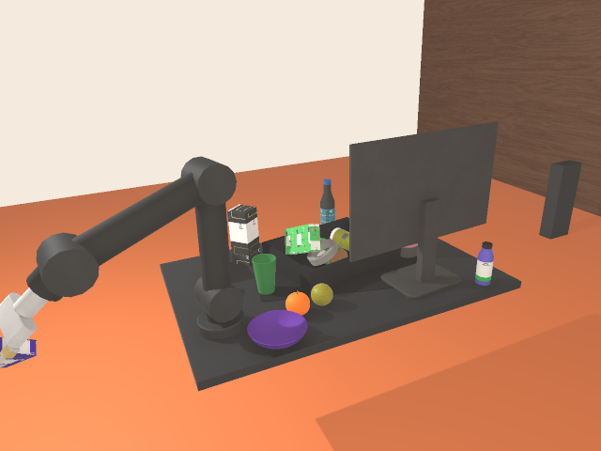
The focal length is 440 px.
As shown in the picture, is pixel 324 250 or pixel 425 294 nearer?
pixel 425 294

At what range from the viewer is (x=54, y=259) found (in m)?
0.837

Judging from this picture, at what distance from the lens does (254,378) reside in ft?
7.012

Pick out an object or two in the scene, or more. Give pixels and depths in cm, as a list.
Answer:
- bottle [485,264]: 136.0 cm
- box [243,234]: 153.7 cm
- ball [321,294]: 127.9 cm
- monitor [419,198]: 131.0 cm

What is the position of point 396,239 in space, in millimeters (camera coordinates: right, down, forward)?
(291, 41, 1318)

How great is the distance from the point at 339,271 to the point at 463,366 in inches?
44.55

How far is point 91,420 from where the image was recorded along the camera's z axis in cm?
193.0

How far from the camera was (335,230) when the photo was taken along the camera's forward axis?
1.687 meters

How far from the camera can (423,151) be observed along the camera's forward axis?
1259mm

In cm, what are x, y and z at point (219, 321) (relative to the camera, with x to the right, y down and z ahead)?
(-21.6, 25.6, 116.0)

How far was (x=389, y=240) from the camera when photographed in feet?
4.281

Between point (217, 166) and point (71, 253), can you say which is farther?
point (217, 166)

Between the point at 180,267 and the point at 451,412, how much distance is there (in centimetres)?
130.2

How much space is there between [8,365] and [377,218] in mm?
977

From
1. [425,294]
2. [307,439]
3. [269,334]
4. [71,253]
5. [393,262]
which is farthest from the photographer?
[307,439]

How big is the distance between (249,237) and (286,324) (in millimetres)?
431

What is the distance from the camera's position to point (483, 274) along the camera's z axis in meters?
1.374

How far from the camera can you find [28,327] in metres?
0.881
